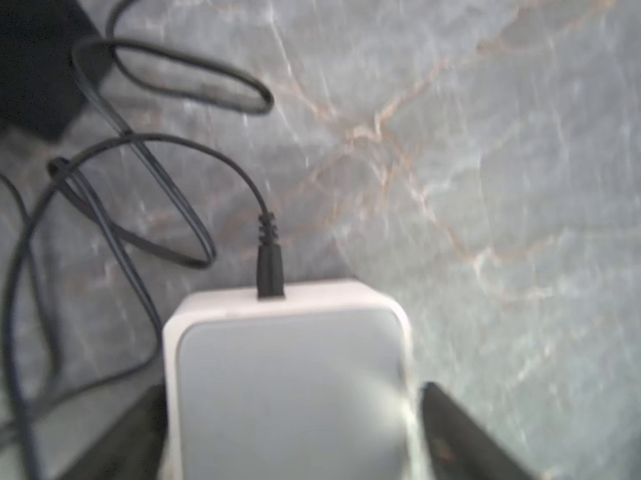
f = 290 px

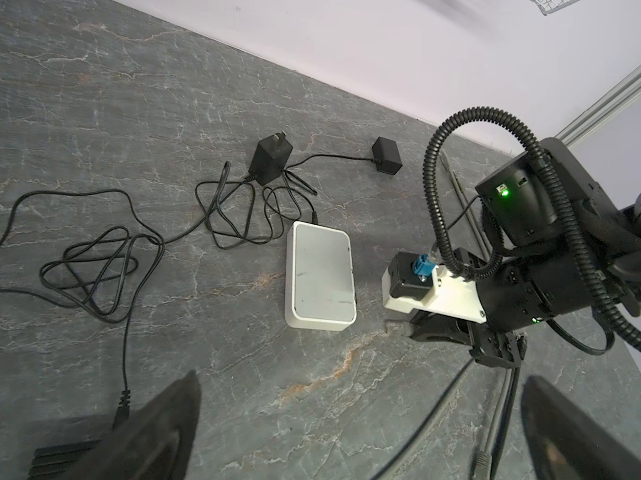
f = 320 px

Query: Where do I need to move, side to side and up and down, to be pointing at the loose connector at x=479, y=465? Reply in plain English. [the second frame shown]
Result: 13 cm to the right and 27 cm down to line up with the loose connector at x=479, y=465.
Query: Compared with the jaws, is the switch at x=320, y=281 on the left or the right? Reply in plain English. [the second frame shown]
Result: left
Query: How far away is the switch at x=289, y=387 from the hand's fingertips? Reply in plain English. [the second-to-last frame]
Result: 2 cm in a straight line.
